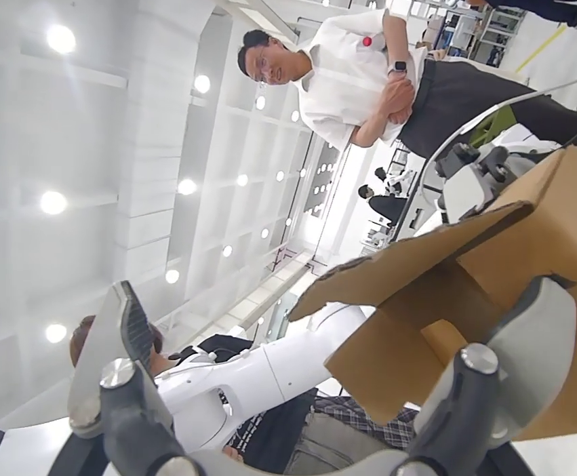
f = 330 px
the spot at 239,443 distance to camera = 62 cm.
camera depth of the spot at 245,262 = 686 cm.
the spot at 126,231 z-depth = 471 cm.
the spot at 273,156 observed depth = 662 cm.
